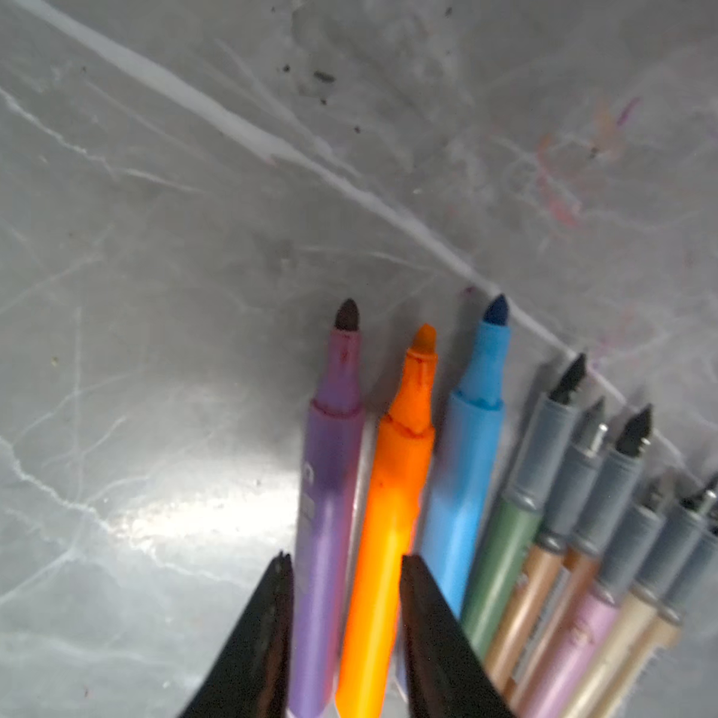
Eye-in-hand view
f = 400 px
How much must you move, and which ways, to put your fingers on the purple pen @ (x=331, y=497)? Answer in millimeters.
left by 2 millimeters, up by 7 millimeters and forward by 15 millimeters
